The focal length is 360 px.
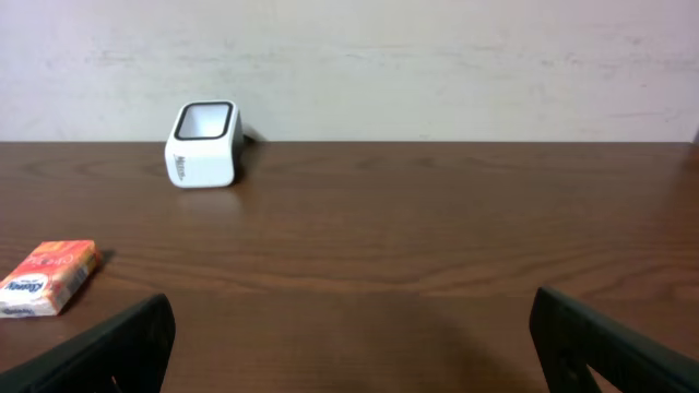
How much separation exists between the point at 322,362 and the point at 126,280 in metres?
0.212

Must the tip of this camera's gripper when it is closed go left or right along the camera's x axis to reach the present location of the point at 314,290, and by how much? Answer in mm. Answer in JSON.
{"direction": "left", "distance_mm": 29}

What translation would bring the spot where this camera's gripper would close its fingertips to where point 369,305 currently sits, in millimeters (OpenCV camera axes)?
(20, 60, 209)

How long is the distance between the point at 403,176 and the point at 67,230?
0.418m

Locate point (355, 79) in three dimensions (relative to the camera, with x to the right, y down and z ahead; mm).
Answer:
(14, -183, 559)

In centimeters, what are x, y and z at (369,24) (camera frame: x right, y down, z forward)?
(3.4, -25.0, 51.8)

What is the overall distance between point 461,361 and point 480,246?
140mm

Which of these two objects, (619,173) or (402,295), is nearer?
(402,295)

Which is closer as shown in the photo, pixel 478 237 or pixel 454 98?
pixel 478 237

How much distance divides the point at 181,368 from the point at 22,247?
0.274 metres

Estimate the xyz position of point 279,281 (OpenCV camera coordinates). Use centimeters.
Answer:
(-6.3, 8.0, 33.1)

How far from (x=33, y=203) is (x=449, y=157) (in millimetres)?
578

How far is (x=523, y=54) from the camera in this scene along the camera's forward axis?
0.531 m

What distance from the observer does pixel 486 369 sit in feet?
0.822

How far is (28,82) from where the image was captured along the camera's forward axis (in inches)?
22.94

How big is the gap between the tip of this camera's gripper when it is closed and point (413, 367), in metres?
0.188

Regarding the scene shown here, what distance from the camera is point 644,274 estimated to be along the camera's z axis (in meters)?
0.325

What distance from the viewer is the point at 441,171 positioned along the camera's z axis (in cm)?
50.6

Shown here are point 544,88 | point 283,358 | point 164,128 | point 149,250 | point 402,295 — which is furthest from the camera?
point 164,128

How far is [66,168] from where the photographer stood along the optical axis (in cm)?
54.5

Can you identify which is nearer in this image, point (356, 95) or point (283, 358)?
point (283, 358)

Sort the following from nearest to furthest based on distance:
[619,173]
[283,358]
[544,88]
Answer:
[283,358] → [619,173] → [544,88]

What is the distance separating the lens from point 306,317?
11.57 inches

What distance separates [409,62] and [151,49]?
40.1 cm

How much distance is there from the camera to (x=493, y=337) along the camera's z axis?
0.893 ft

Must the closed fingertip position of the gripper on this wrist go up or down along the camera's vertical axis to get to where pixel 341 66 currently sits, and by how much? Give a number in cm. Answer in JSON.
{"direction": "up", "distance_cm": 23.5}

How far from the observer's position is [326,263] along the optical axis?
34.8 centimetres
